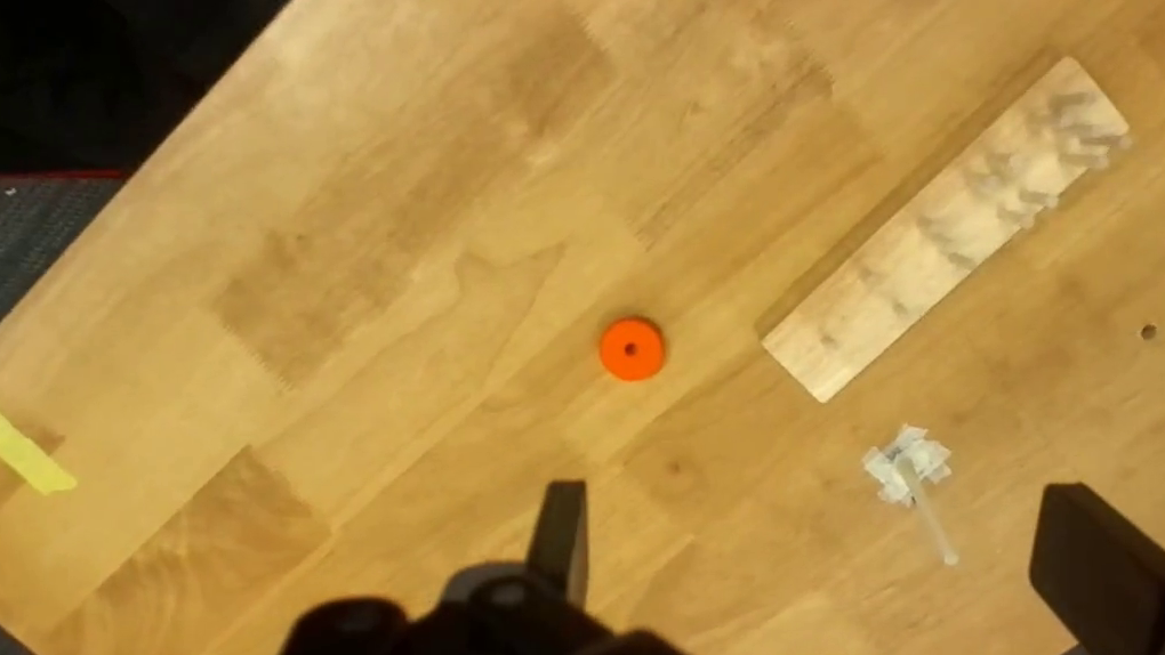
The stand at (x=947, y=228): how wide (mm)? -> 54mm.
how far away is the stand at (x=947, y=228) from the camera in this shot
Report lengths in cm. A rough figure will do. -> 46cm.
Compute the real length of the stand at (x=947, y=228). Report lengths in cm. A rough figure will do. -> 22cm.
